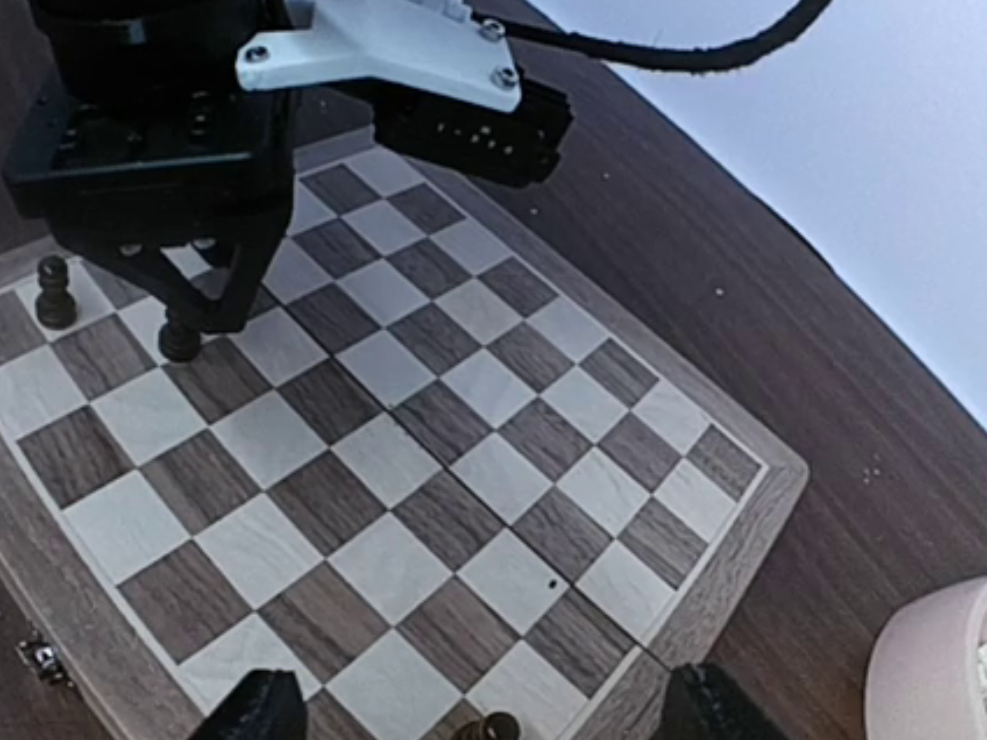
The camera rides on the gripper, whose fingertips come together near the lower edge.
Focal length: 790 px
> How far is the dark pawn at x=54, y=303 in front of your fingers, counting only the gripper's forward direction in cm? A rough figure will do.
17 centimetres.
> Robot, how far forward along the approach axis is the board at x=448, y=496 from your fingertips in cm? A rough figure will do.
15 centimetres.
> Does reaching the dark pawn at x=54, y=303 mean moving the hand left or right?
Left.
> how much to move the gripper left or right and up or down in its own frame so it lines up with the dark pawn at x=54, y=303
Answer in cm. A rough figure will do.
Left by 15 centimetres, then down by 2 centimetres.
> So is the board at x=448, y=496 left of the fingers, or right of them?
Left.
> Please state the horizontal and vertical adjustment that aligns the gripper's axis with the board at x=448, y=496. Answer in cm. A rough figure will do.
Left by 1 centimetre, then down by 9 centimetres.
